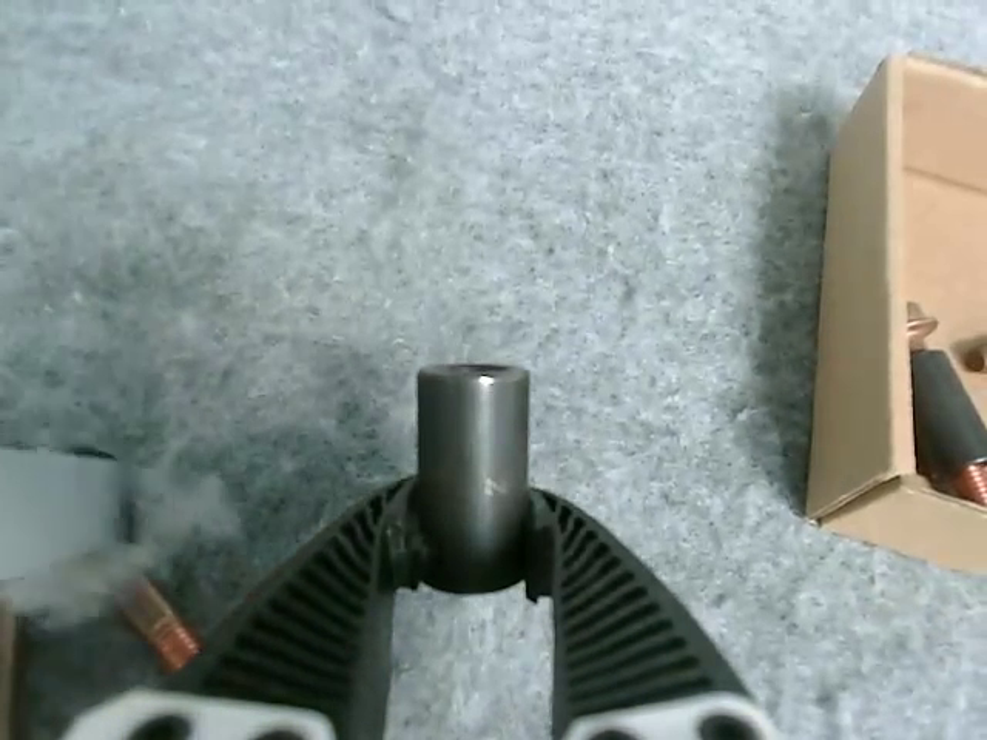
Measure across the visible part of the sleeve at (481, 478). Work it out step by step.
Actual size ≈ 1.8 cm
Edges: (417, 478), (528, 478)
Size in the image = 528 − 417 = 111 px
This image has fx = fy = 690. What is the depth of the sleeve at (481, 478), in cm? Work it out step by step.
Depth = focal length × actual size / size in the image = 690 × 1.8 / 111 = 11.2 cm
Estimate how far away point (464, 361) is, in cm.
19.7
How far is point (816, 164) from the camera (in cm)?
25.4
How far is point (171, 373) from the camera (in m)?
0.183
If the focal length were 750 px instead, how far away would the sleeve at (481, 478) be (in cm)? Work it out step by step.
Depth = focal length × actual size / size in the image = 750 × 1.8 / 111 = 12.2 cm
